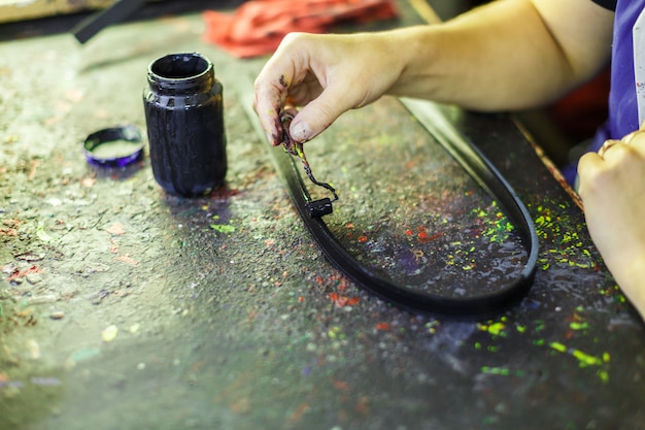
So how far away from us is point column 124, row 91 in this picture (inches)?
35.3 inches

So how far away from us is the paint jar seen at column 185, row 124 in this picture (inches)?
28.4 inches

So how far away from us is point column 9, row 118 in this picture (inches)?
33.4 inches

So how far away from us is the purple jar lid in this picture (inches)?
32.1 inches

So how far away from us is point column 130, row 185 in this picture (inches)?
30.4 inches

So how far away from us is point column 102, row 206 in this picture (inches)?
29.4 inches

